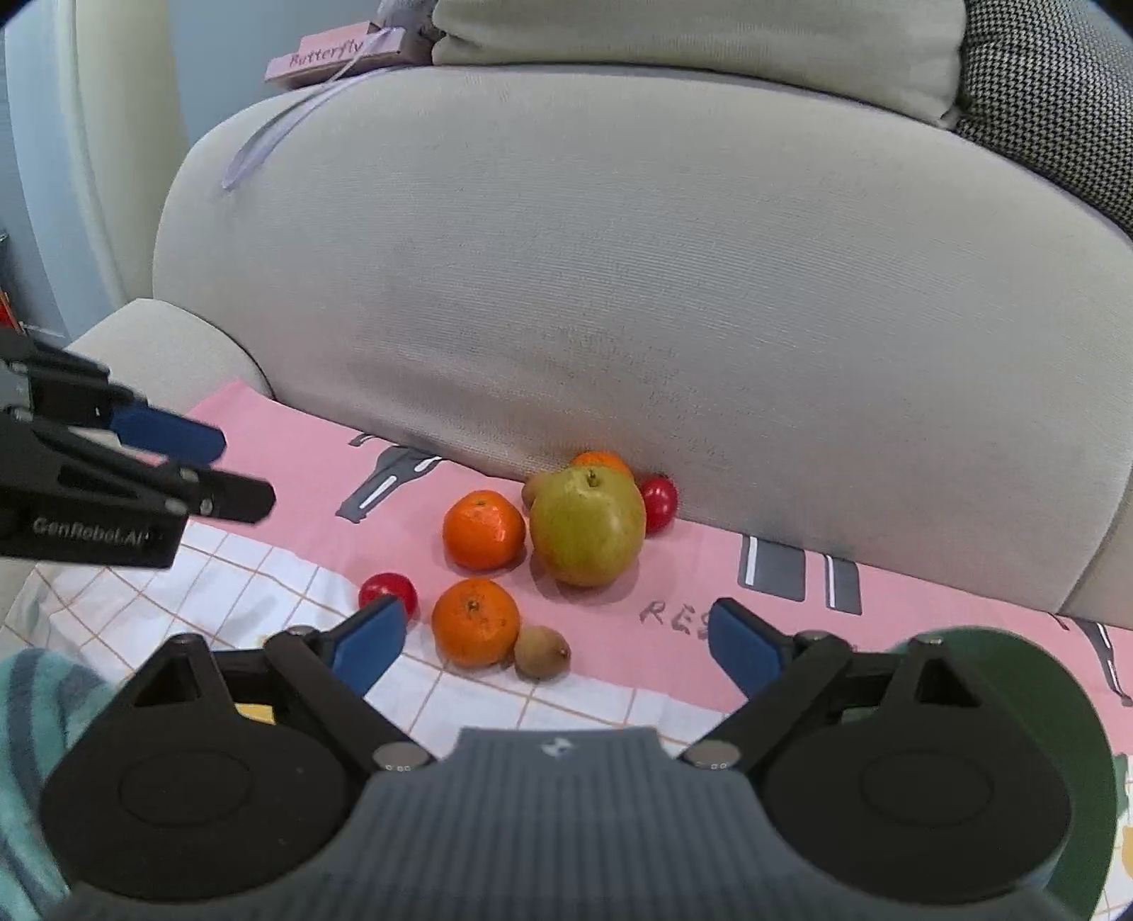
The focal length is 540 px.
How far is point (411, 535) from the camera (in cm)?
31.3
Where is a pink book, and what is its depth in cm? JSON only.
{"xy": [333, 54], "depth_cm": 34.6}
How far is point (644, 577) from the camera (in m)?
0.300
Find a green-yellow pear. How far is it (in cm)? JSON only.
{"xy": [588, 526], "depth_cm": 26.1}
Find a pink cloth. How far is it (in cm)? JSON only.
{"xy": [298, 440], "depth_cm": 37.8}
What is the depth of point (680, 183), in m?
0.267
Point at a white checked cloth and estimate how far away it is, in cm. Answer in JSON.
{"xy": [233, 574], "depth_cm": 27.6}
